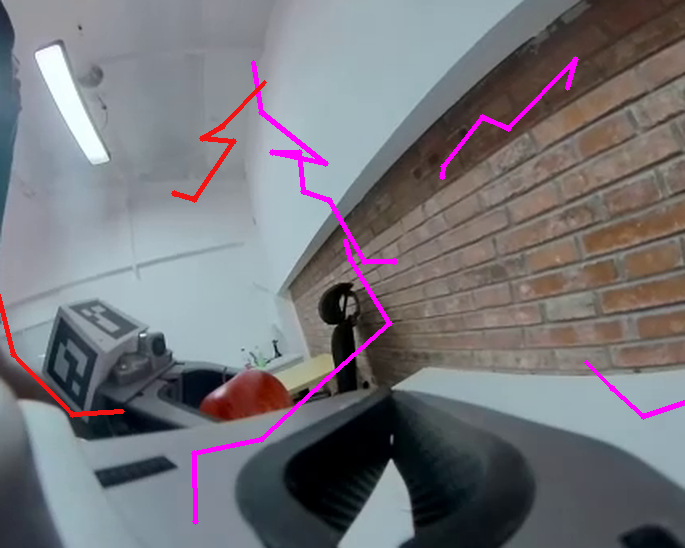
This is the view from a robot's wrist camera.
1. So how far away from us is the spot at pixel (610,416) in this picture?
19.4 cm
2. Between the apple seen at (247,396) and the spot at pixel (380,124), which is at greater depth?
The spot at pixel (380,124)
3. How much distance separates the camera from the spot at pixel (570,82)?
24.0 cm
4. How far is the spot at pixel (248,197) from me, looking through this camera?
284.1 cm
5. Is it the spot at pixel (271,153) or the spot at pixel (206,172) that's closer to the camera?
The spot at pixel (271,153)
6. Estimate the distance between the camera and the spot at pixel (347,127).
68.7 cm
